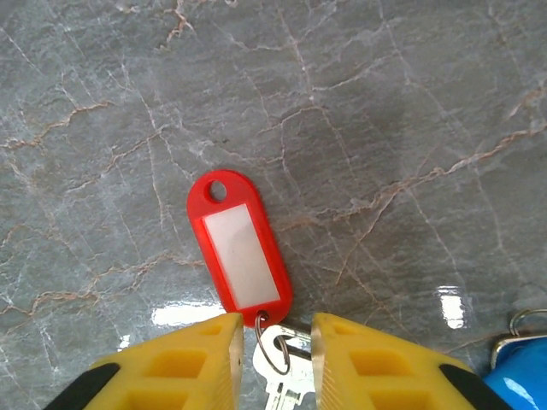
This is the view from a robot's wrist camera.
Query: The arm must reach the blue-tagged key at (x=518, y=375), starting from the red-tagged key at (x=243, y=251); which direction across the image is that, left or right?
Result: Right.
Query: Which is horizontally closer to the left edge of the image, the red-tagged key at (x=243, y=251) or the blue-tagged key at (x=518, y=375)?
Result: The red-tagged key.
